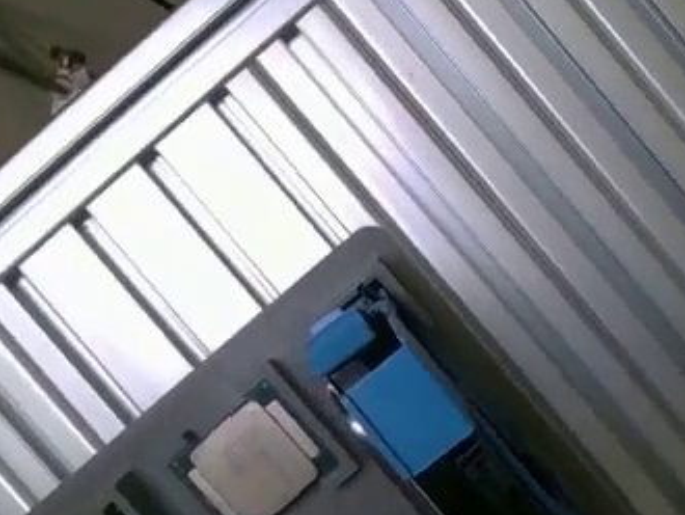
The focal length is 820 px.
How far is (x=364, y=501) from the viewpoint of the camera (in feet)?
1.105

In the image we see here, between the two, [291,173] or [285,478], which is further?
[291,173]

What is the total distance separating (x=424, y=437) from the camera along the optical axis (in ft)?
0.624

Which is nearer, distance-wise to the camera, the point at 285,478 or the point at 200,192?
the point at 285,478

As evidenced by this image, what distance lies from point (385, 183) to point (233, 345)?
93 mm

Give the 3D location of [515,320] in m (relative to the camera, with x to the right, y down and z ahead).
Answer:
(0.073, 0.027, 0.344)

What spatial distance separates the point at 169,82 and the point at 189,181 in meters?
0.043

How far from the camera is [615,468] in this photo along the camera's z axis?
0.341 meters

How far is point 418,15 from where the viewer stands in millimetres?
348

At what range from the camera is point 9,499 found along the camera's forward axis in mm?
355

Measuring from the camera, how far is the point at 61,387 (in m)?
0.353

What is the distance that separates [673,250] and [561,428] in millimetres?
89

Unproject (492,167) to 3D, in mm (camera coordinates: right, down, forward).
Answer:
(63, -37, 345)

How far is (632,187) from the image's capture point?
342 mm

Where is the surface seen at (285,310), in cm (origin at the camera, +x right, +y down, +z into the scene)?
(-2.4, 2.2, 34.2)

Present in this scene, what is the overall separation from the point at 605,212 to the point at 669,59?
0.069 m

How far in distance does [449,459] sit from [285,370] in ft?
0.502

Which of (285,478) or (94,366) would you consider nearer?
(285,478)

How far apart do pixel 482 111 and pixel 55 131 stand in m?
0.179

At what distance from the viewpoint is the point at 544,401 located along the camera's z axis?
343mm

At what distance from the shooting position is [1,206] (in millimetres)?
352
